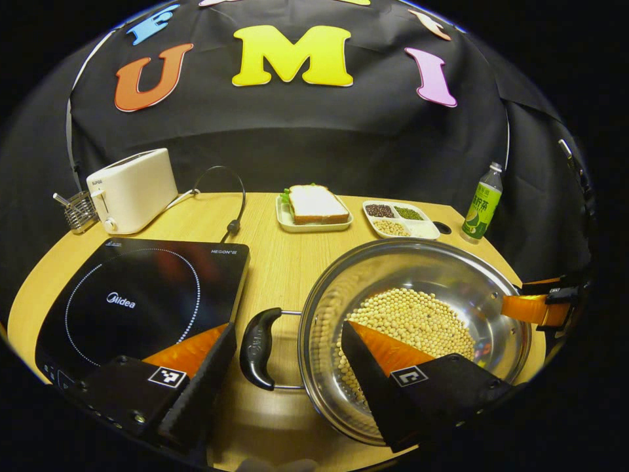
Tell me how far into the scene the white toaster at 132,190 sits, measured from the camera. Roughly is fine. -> 11 in
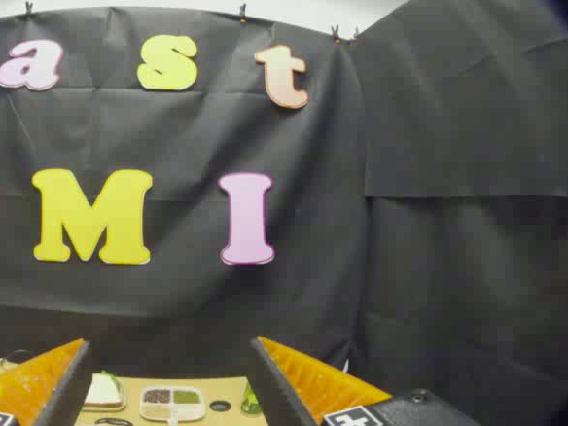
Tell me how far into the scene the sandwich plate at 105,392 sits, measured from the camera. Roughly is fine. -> 22 in
